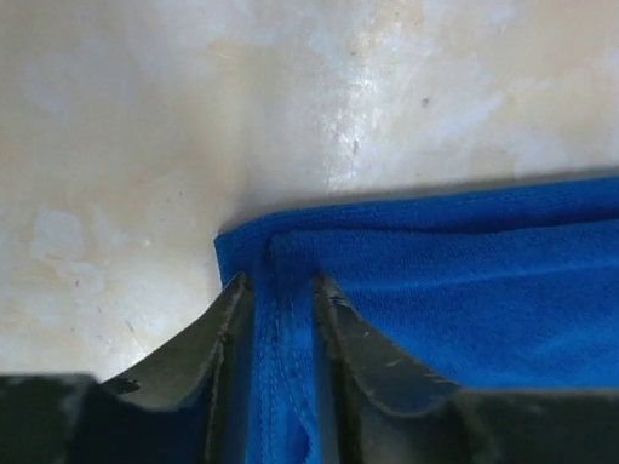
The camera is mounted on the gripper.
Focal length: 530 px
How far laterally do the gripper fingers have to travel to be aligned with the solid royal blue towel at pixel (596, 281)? 11.0 centimetres right.
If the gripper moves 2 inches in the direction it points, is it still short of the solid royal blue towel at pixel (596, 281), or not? No.
